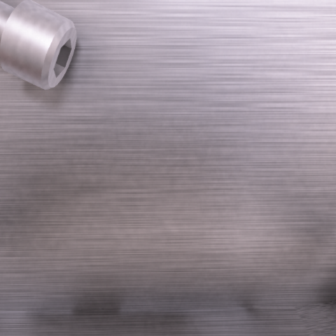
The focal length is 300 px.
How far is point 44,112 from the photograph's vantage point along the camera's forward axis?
7.6 centimetres

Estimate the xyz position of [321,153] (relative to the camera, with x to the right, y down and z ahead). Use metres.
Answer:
(0.042, -0.004, 0.081)

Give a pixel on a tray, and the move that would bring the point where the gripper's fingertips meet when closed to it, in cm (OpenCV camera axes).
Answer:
(173,163), offset (0.2, -2.6, -0.1)

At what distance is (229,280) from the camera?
0.096 metres

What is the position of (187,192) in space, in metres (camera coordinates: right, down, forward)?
(0.005, 0.007, 0.085)

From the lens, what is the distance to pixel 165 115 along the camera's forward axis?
77mm

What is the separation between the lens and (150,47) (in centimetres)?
7.1

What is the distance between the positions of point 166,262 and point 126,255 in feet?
0.040

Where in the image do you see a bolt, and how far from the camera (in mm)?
(21, 34), 56 mm

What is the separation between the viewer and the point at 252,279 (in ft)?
0.314

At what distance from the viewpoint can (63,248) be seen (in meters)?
0.090

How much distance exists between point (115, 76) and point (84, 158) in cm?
2.3

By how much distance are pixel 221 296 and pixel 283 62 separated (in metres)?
0.074

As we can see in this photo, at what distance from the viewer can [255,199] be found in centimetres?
8.6

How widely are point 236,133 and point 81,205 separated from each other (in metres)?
0.047

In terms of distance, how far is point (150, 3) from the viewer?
68 mm
